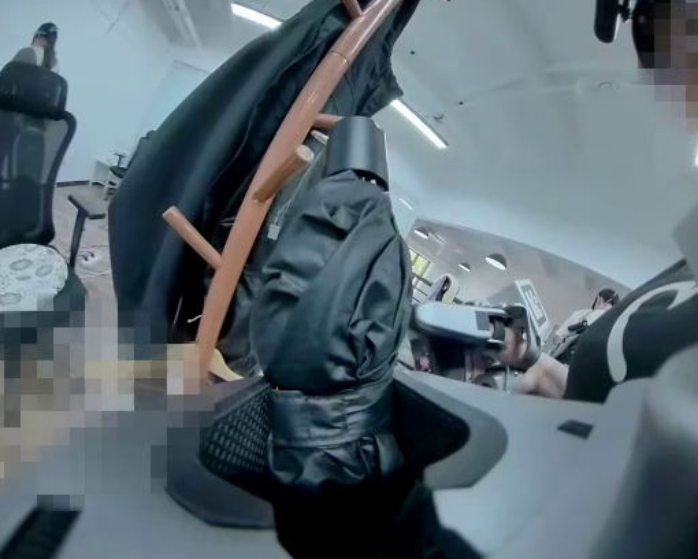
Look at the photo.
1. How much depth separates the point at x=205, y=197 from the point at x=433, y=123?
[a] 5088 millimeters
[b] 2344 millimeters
[b] 2344 millimeters
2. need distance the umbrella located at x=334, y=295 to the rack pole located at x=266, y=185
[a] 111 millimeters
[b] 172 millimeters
[b] 172 millimeters
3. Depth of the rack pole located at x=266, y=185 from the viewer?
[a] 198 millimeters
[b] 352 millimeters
[a] 198 millimeters
